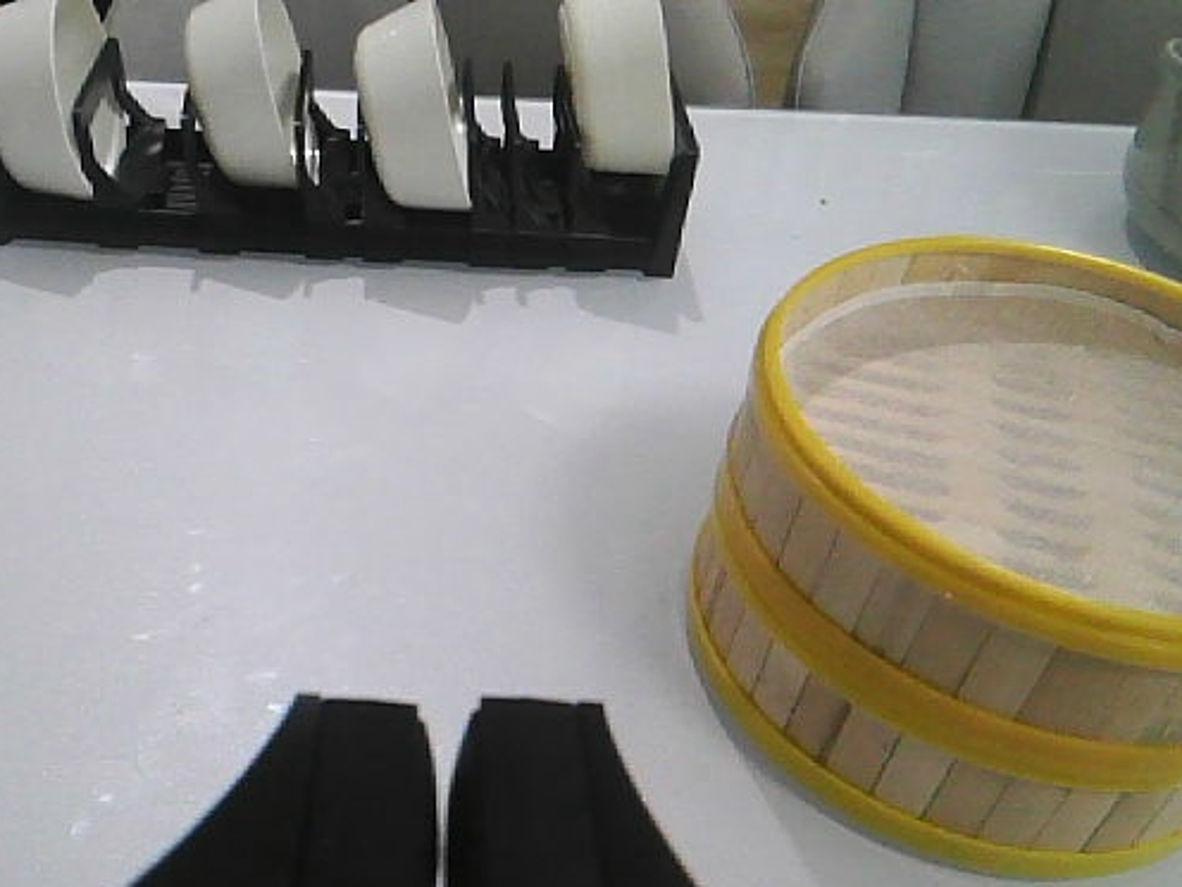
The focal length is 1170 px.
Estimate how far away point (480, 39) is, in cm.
92.7
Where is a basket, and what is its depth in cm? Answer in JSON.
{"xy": [949, 566], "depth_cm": 34.2}
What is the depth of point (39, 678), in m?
0.45
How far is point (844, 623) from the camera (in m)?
0.39
